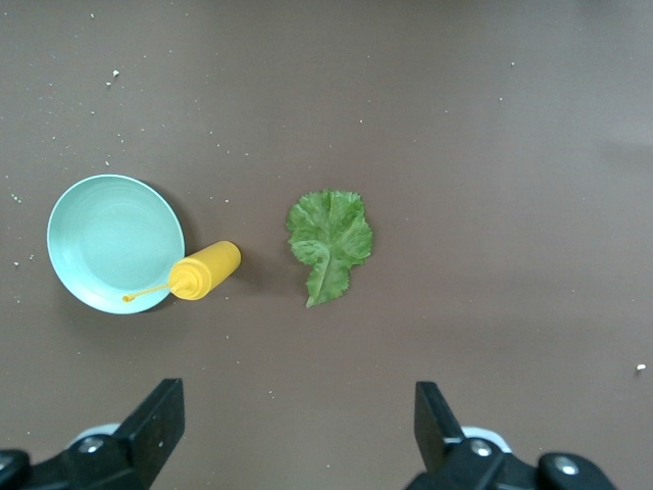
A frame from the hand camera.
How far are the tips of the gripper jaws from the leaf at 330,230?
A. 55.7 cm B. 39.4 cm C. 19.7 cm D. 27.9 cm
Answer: B
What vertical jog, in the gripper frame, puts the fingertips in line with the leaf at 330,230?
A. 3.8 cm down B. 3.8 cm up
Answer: B
